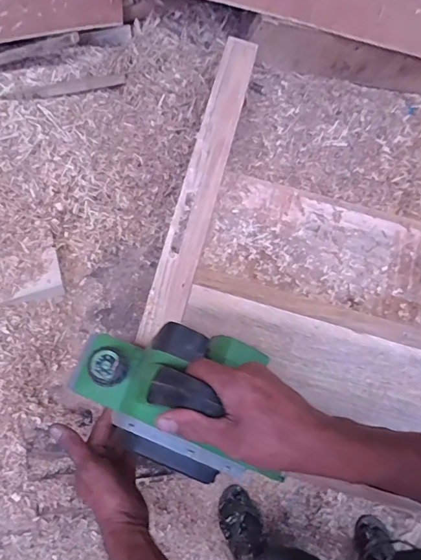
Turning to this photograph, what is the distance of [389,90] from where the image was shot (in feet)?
2.820

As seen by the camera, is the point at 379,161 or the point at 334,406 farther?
the point at 379,161

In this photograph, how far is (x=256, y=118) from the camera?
0.790m

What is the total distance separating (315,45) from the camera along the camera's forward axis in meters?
0.748

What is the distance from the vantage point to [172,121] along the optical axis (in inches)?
26.83

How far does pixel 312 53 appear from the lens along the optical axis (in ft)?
2.503

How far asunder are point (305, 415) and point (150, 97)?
1.727ft

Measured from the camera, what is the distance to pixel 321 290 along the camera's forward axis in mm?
697

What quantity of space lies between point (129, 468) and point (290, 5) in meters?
0.703

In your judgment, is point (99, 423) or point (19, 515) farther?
point (19, 515)

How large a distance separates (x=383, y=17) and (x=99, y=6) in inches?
17.69

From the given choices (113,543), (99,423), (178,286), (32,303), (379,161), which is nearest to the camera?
(113,543)

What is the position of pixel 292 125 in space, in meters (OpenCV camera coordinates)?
(0.136, -0.261, 0.791)

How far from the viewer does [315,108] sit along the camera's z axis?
79.1cm

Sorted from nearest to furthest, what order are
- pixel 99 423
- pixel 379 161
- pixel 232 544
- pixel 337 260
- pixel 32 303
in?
pixel 99 423, pixel 32 303, pixel 337 260, pixel 379 161, pixel 232 544

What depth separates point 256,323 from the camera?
0.553 metres

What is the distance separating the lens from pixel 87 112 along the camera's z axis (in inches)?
26.10

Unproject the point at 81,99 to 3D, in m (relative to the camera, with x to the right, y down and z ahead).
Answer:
(-0.199, -0.271, 0.665)

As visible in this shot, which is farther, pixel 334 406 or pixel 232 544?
pixel 232 544

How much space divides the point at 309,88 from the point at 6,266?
1.920 feet

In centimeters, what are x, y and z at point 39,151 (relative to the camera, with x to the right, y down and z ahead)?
(-26.1, -19.2, 64.7)

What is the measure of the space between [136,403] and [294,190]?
0.483 m

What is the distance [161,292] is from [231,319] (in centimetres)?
9.7
